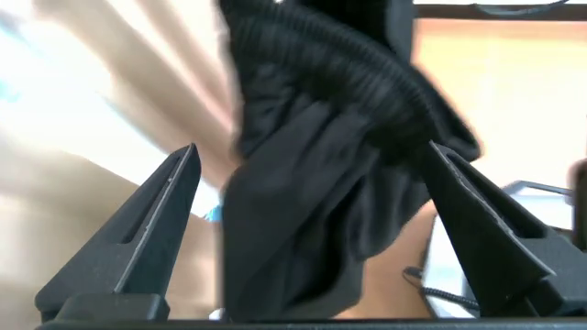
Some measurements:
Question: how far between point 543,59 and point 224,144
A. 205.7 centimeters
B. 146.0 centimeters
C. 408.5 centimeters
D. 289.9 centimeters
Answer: B

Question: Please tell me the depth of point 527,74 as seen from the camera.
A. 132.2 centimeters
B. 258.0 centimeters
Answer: A

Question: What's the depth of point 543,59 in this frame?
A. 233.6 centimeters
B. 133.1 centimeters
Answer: B

